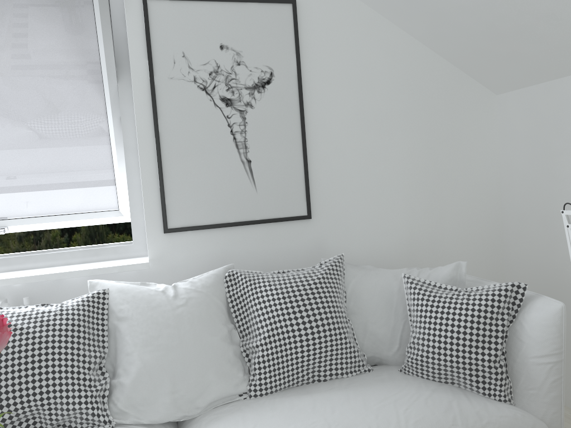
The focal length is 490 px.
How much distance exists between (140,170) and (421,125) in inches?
57.7

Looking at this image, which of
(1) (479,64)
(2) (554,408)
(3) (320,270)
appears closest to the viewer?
(2) (554,408)

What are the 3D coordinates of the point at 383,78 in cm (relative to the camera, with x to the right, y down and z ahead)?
(51, -70, 256)

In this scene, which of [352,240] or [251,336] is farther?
[352,240]

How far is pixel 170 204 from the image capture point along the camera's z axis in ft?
7.48

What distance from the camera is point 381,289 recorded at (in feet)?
6.81

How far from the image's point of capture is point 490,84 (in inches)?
106

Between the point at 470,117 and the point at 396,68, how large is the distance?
0.52m

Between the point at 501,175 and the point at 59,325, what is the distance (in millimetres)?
2349

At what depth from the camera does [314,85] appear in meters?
2.46

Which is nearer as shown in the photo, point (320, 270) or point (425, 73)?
point (320, 270)

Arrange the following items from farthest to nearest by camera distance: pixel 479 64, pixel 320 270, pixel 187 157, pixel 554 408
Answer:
1. pixel 479 64
2. pixel 187 157
3. pixel 320 270
4. pixel 554 408

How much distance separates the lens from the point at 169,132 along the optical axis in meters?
2.26

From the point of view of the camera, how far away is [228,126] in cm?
234

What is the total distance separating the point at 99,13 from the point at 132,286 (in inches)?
47.0

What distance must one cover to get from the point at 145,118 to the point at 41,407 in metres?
1.24

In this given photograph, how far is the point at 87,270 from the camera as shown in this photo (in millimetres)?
2133

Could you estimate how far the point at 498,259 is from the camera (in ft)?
9.23

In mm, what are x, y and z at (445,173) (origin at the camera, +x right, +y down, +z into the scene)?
(873, -223, 2693)

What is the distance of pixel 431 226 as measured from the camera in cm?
268

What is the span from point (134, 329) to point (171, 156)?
0.83 m

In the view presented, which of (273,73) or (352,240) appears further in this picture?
(352,240)

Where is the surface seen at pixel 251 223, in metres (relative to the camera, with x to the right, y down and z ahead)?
(-0.16, 0.05, 2.38)
